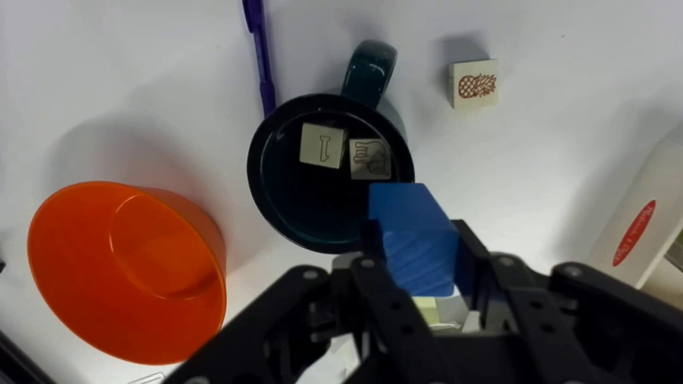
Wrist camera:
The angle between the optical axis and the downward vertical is 23 degrees.
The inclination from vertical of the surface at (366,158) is 78 degrees.
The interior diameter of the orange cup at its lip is 6.5 inches.
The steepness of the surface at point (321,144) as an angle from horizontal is 6 degrees.
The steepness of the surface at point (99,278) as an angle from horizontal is 58 degrees.
